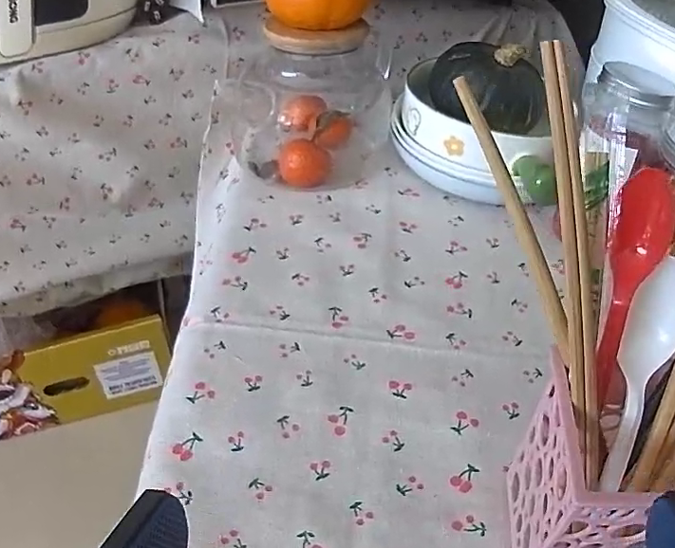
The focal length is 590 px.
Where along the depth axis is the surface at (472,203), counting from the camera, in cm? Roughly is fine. ~48 cm
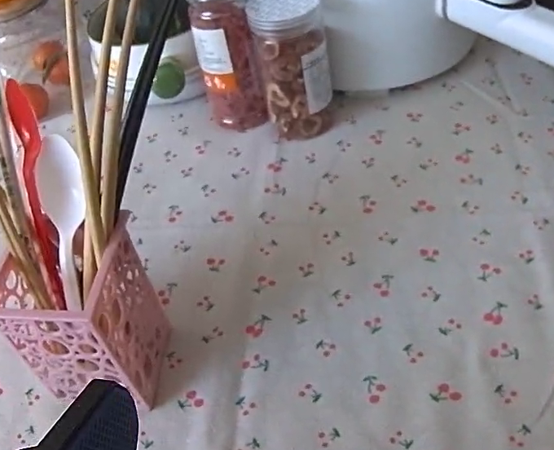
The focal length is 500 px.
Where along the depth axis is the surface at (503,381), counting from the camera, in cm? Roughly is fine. ~33 cm
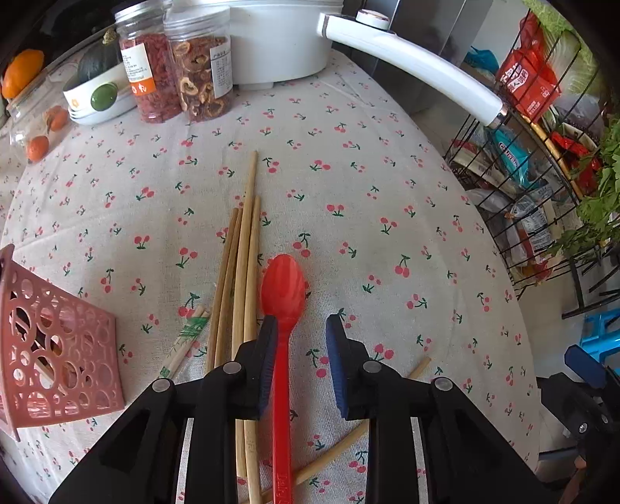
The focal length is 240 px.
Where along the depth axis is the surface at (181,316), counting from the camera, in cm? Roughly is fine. ~13 cm
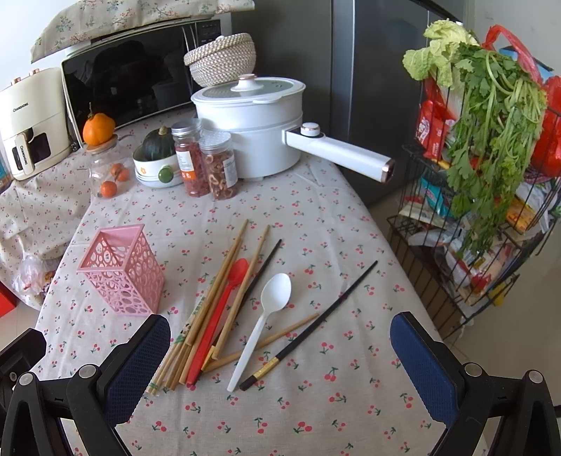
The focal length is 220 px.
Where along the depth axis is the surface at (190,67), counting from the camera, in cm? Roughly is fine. ~50 cm
